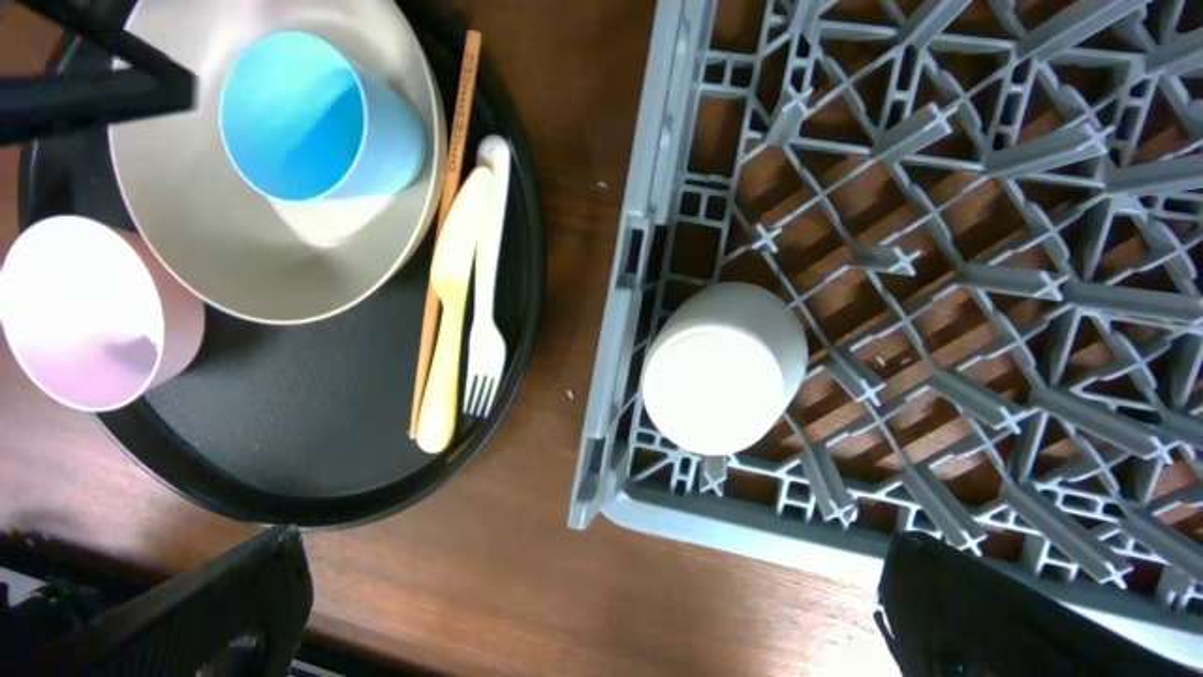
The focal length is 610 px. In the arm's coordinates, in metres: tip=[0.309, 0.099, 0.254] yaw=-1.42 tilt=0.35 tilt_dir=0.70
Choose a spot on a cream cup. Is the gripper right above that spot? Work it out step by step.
Cream cup: at (724, 369)
Spot straight below the gripper: (669, 374)
Offset right in the image ≈ 0.022 m
Offset up in the image ≈ 0.003 m
Image right, in the arm's axes = (cos(yaw), sin(yaw)) = (cos(-1.42), sin(-1.42)) = (0.150, -0.989)
Image up, in the arm's axes = (-sin(yaw), cos(yaw)) = (0.989, 0.150)
Move = offset right * image right + offset up * image up = 0.022 * (0.150, -0.989) + 0.003 * (0.989, 0.150) = (0.006, -0.021) m
Target = tip + move = (0.309, 0.099) + (0.006, -0.021) = (0.315, 0.078) m
Distance to move = sqrt(0.006^2 + (-0.021)^2) = 0.022 m
Lined up (within 0.02 m)? 0.022 >= 0.02, so no
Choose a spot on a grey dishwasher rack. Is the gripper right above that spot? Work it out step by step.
Grey dishwasher rack: at (790, 527)
Spot straight below the gripper: (669, 374)
Offset right in the image ≈ 0.062 m
Offset up in the image ≈ -0.100 m
Image right, in the arm's axes = (cos(yaw), sin(yaw)) = (cos(-1.42), sin(-1.42)) = (0.150, -0.989)
Image up, in the arm's axes = (-sin(yaw), cos(yaw)) = (0.989, 0.150)
Move = offset right * image right + offset up * image up = 0.062 * (0.150, -0.989) + (-0.100) * (0.989, 0.150) = (-0.090, -0.076) m
Target = tip + move = (0.309, 0.099) + (-0.090, -0.076) = (0.219, 0.023) m
Distance to move = sqrt((-0.090)^2 + (-0.076)^2) = 0.118 m
Lined up (within 0.02 m)? 0.118 >= 0.02, so no
